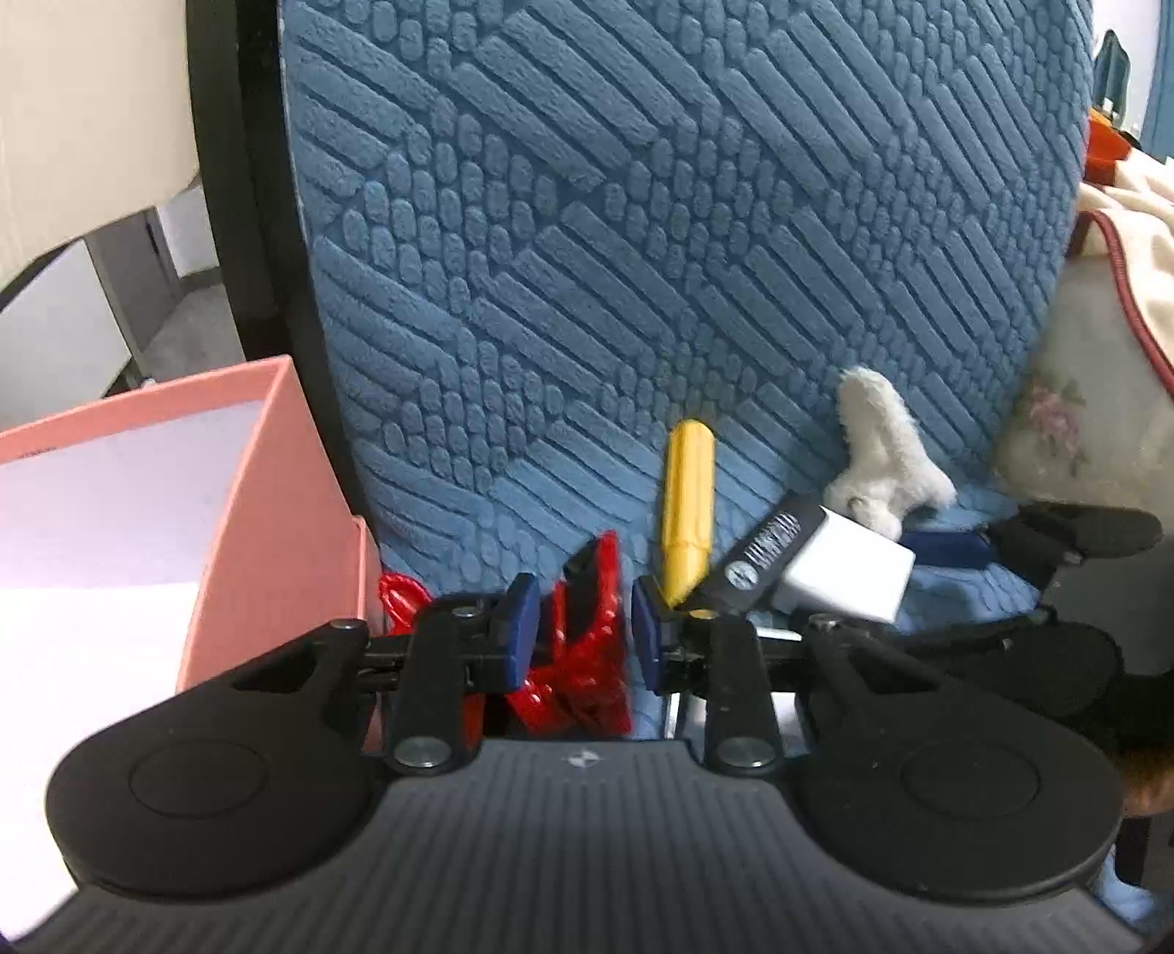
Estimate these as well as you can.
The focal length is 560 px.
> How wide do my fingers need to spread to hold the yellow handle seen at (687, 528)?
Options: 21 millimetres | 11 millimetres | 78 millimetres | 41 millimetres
21 millimetres
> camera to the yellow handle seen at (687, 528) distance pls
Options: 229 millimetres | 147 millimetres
229 millimetres
